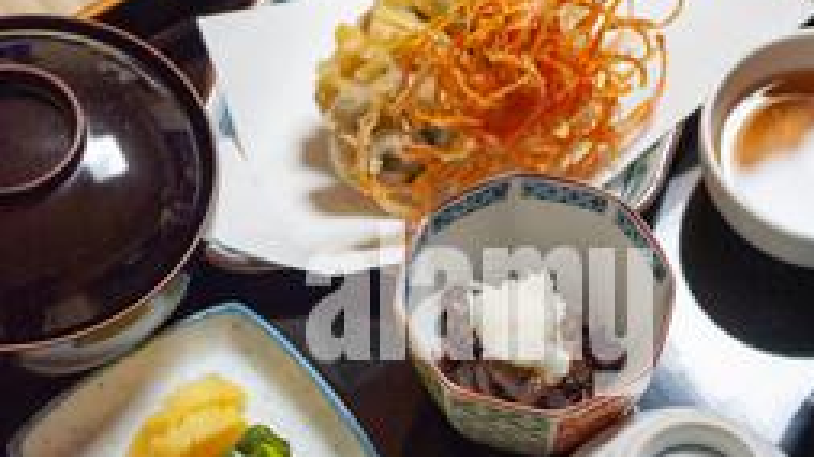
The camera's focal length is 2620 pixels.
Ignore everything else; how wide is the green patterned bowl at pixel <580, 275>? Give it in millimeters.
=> 96
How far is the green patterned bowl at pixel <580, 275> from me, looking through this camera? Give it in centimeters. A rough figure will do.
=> 93
